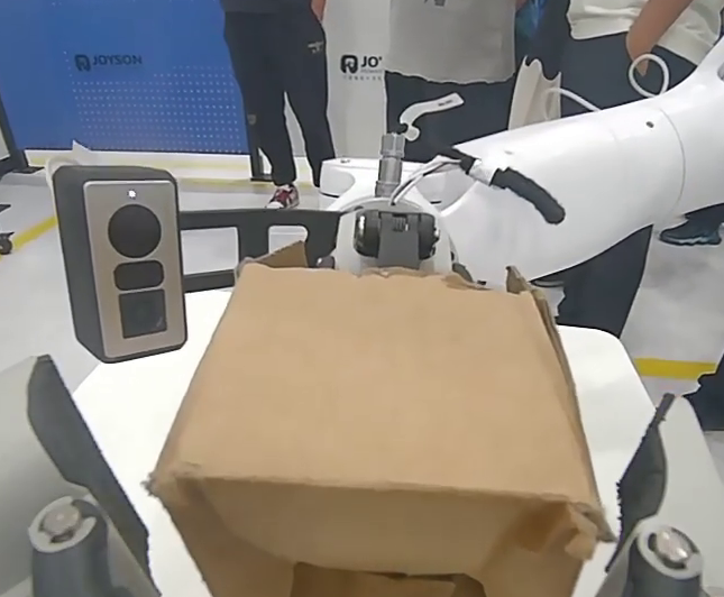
- Estimate the distance between the camera and the point at [166, 384]. Tell me briefly.
- 549 millimetres, roughly.
- What's the distance to the point at [391, 392] from the camera position? Answer in a sentence.
- It's 97 millimetres away.
- distance from camera to the point at [349, 324]? Tell me briefly.
- Maybe 114 millimetres.
- The point at [684, 560] is how far from the camera? Tell me briefly.
- Roughly 72 millimetres from the viewpoint.
- At what distance from the camera does the point at [61, 9] appear? Answer in a sentence.
- The depth is 2908 millimetres.
- What distance separates the point at [683, 565] from the point at [166, 384]? Answer in a sentence.
- I'd say 541 millimetres.
- Which sits closer to the camera, the point at [140, 377] or the point at [683, 565], in this frame? Answer in a sentence.
- The point at [683, 565] is closest.
